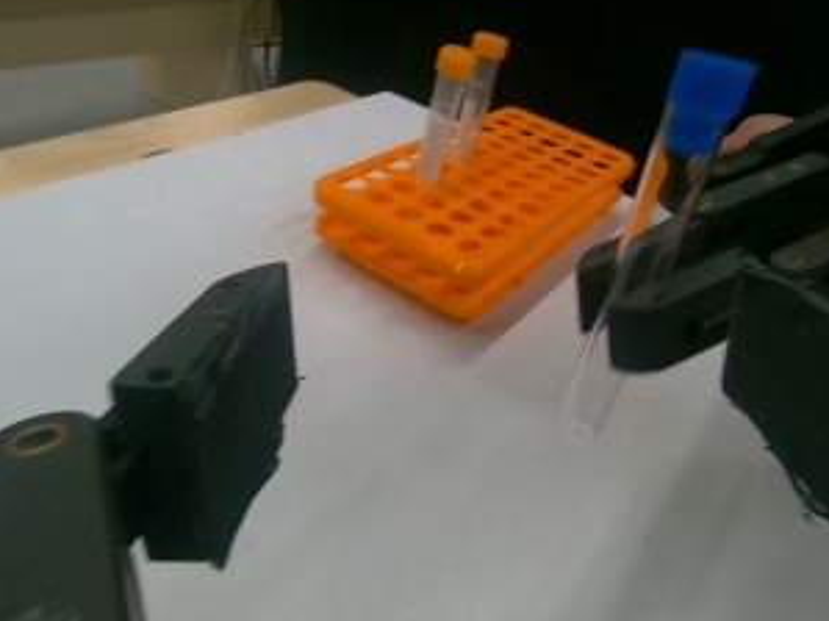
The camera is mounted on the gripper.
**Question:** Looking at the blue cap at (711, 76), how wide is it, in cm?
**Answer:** Best guess: 1.4cm.

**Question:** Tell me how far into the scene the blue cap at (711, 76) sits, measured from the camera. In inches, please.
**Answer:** Roughly 4.8in.

